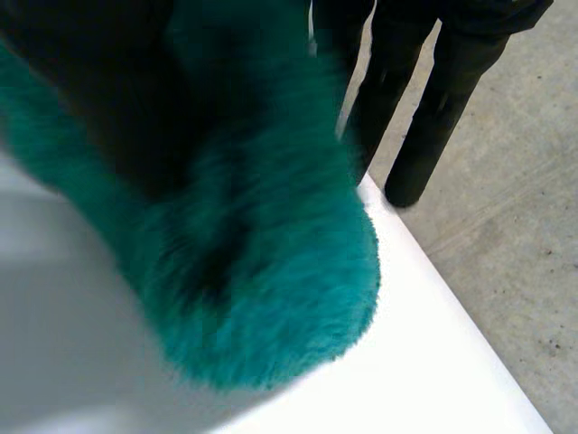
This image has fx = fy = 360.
sensor-to-point (569, 147) distance: 0.54 metres
farthest of point (492, 96) and point (521, 372): point (492, 96)
range to point (558, 185): 0.54 metres
measured depth of point (493, 136): 0.61 metres
